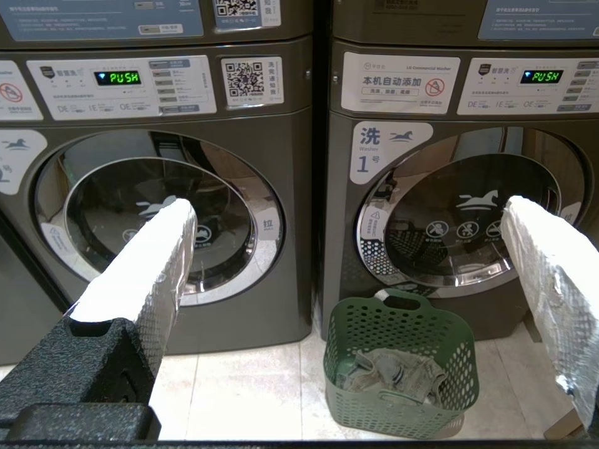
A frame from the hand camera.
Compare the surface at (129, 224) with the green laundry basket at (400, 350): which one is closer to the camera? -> surface at (129, 224)
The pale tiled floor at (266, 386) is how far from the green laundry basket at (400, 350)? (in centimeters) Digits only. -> 42.5
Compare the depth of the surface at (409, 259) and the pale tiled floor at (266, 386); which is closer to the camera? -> surface at (409, 259)
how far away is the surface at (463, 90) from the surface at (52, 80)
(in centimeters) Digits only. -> 67.7
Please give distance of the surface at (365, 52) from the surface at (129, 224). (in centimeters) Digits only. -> 62.2
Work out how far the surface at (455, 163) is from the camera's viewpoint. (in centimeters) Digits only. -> 81.4
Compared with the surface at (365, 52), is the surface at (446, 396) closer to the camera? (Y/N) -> N
